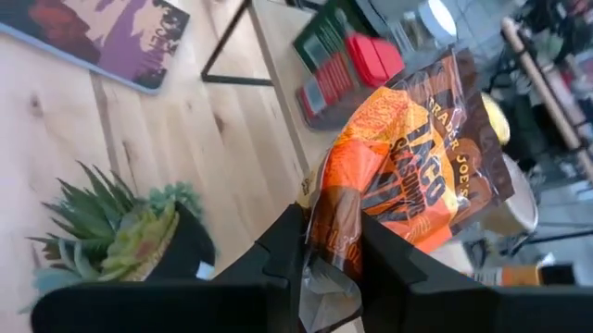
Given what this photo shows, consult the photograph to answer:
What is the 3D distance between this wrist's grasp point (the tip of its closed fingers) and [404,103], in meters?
0.053

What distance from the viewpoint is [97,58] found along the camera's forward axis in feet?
1.099

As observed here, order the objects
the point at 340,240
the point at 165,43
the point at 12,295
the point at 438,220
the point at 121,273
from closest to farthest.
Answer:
the point at 340,240 → the point at 438,220 → the point at 121,273 → the point at 12,295 → the point at 165,43

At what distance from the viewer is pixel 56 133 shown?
0.293m

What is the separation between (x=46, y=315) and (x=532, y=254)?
294.1 cm

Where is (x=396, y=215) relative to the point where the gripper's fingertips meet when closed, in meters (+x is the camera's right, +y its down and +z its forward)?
(0.027, 0.000, 0.006)

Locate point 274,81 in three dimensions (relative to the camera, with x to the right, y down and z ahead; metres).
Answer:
(-0.023, -0.084, 0.292)

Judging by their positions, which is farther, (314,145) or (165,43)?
(165,43)

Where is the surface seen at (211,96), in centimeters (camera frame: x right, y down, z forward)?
(-12.0, -9.9, 41.3)

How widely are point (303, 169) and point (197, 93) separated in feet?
0.707

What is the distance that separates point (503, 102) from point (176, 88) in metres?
2.446

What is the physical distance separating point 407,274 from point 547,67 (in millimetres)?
2439

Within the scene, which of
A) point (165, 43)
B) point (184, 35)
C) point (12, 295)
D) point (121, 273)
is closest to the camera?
point (121, 273)

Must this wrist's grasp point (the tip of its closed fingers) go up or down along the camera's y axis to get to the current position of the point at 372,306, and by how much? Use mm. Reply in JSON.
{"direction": "down", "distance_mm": 17}

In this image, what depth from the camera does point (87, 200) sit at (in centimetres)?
26.0

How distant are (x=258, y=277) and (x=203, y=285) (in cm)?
2.5

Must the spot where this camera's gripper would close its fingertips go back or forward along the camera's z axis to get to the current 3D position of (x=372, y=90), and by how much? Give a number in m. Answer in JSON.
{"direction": "forward", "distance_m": 0.131}

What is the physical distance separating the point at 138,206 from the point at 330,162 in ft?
0.719

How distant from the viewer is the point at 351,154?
3.74 inches

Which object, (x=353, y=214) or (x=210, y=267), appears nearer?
(x=353, y=214)

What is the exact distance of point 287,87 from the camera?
11.40 inches

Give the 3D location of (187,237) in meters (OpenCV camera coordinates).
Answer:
(-0.089, 0.055, 0.239)

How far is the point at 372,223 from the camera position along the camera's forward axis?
0.295 feet

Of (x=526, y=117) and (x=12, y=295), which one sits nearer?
(x=12, y=295)

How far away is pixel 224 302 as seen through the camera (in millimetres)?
35

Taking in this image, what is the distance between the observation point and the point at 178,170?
1.147 ft

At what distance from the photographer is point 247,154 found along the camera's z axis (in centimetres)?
41.3
